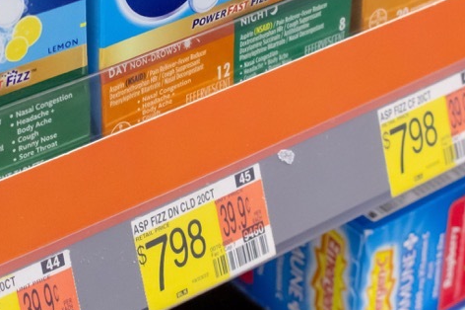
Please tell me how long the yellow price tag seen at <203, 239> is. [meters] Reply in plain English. Along its longest axis, the yellow price tag seen at <203, 239> measures 0.061 meters.
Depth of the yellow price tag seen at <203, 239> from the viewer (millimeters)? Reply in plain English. The camera is separated from the yellow price tag seen at <203, 239> by 806 millimeters.
